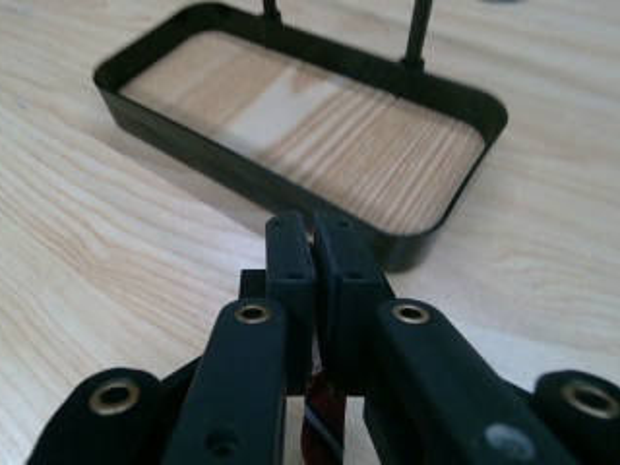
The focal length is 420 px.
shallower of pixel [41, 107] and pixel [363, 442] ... Pixel [363, 442].
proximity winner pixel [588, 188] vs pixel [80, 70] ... Pixel [588, 188].
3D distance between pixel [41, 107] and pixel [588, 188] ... 308 mm.
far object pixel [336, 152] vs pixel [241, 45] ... Pixel [241, 45].
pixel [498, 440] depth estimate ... 49 mm.
